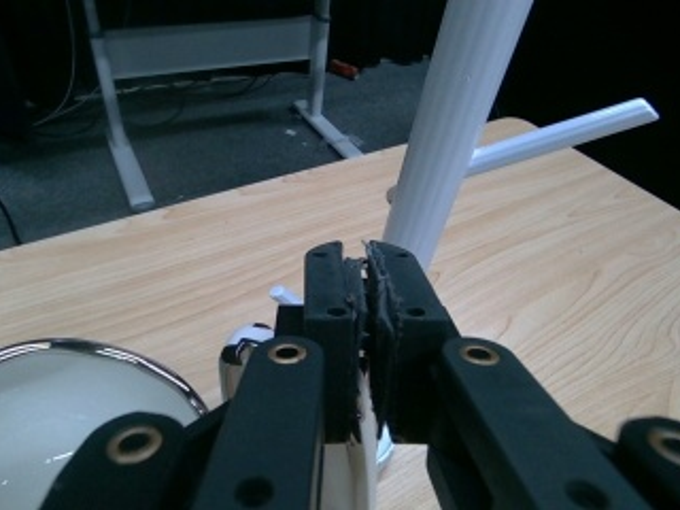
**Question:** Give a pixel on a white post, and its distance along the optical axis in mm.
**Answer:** (455, 128), 128 mm

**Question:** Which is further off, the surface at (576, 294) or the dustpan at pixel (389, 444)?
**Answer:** No dustpan in view, so I can't say.

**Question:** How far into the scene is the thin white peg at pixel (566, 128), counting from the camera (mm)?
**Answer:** about 136 mm

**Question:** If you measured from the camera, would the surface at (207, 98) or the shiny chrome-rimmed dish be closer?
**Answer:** the shiny chrome-rimmed dish

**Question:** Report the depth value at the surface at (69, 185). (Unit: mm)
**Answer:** about 1378 mm

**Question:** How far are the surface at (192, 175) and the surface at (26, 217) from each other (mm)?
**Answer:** about 495 mm

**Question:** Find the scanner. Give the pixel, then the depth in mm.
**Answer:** I can't spot any scanner.

